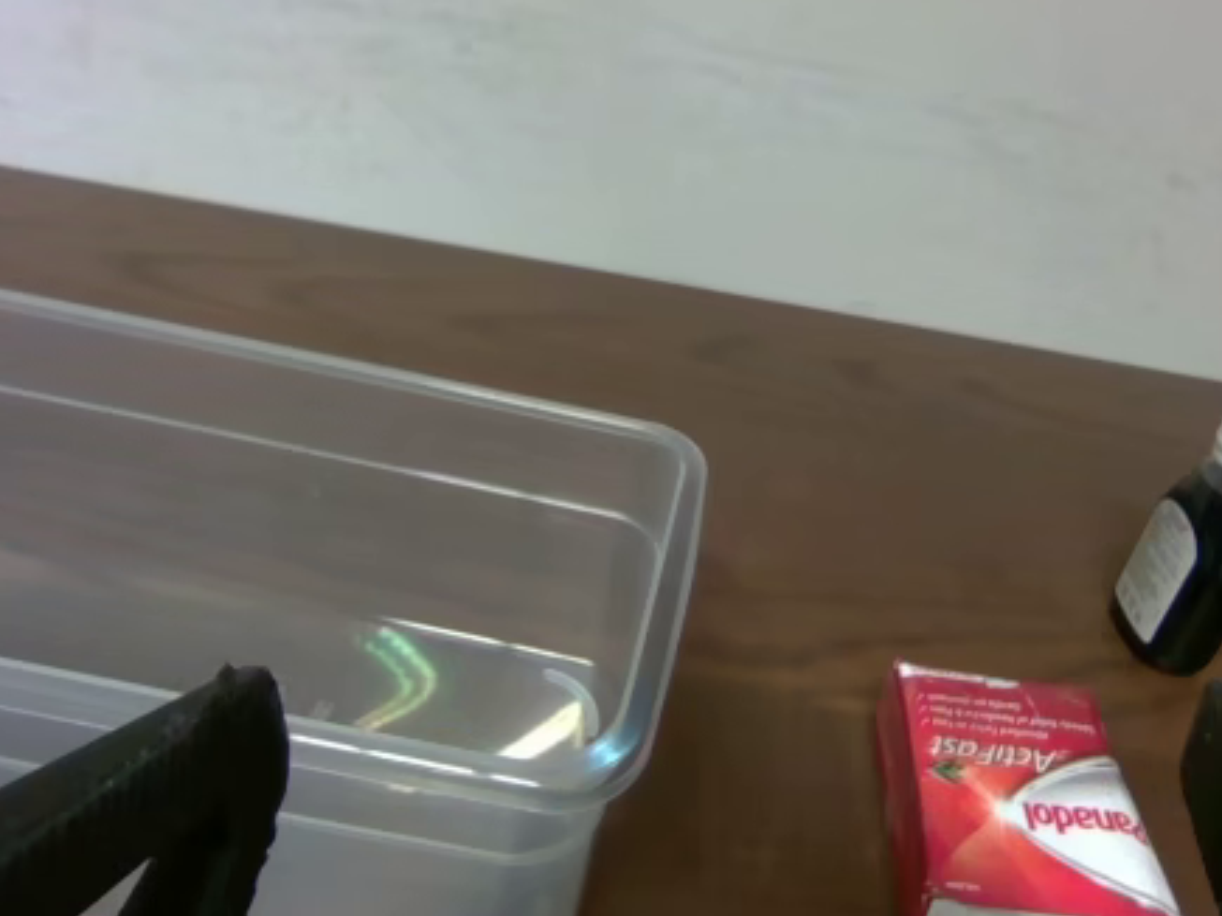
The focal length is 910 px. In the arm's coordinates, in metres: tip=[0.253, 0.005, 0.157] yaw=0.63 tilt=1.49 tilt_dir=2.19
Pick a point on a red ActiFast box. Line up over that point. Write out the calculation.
Red ActiFast box: pixel (1018, 838)
Spot straight below the gripper: below the image
Error right in the image: about 0.094 m
Error up in the image: about 0.095 m
Image right, in the arm's axes = (cos(yaw), sin(yaw)) = (cos(0.63), sin(0.63)) = (0.808, 0.589)
Image up, in the arm's axes = (-sin(yaw), cos(yaw)) = (-0.589, 0.808)
Move = error right * image right + error up * image up = 0.094 * (0.808, 0.589) + 0.095 * (-0.589, 0.808) = (0.020, 0.132) m
Goal = tip + move = (0.253, 0.005) + (0.020, 0.132) = (0.273, 0.137) m
Length of the move = sqrt(0.020^2 + 0.132^2) = 0.134 m
Lined up already (within 0.02 m)? 0.134 >= 0.02, so no
